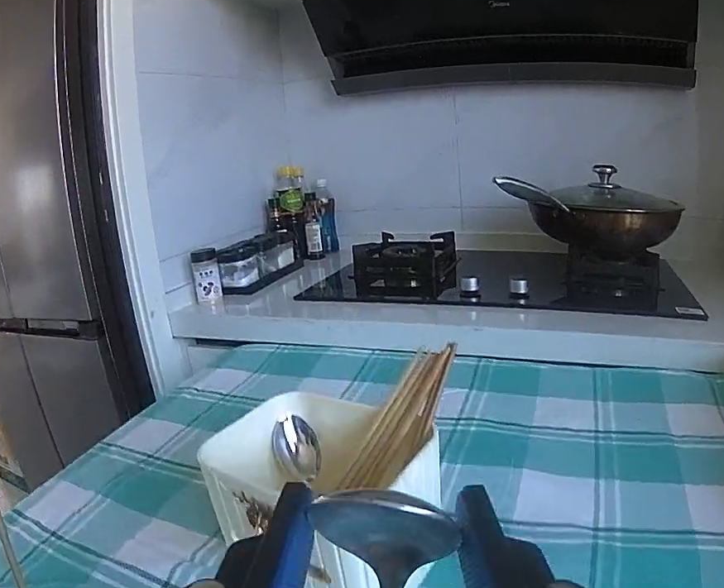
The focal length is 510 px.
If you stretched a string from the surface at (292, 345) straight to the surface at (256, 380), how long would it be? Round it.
About 0.13 m
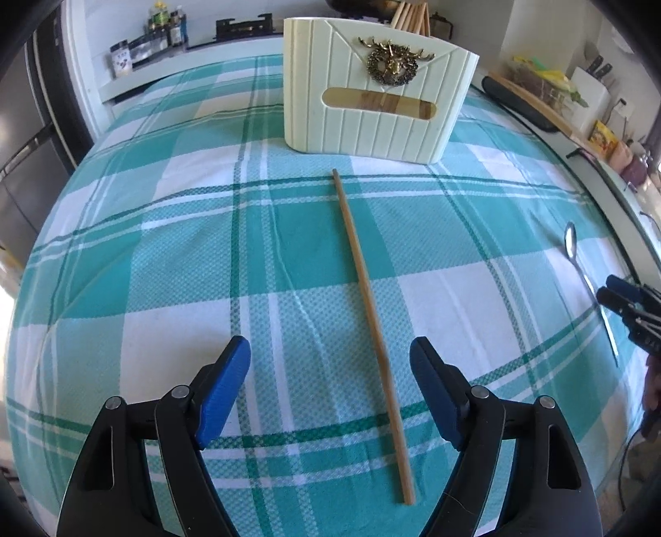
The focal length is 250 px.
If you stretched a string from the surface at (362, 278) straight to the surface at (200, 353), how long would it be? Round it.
About 0.10 m
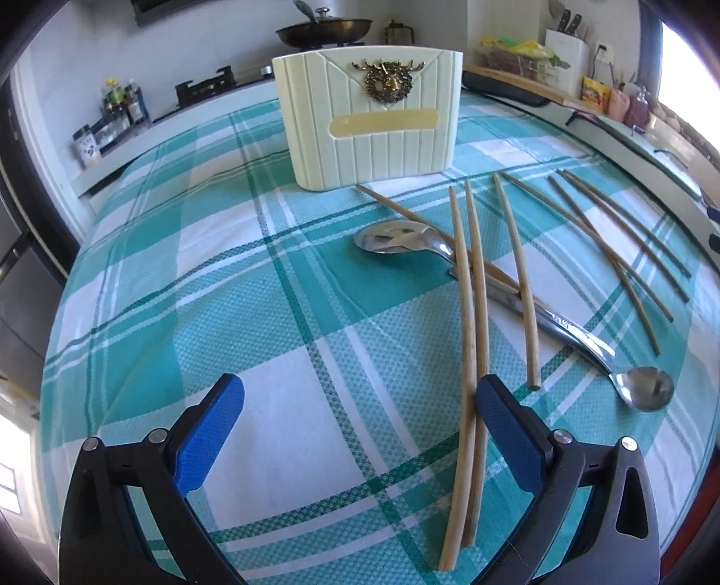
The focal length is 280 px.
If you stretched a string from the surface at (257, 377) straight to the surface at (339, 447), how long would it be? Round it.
About 0.06 m
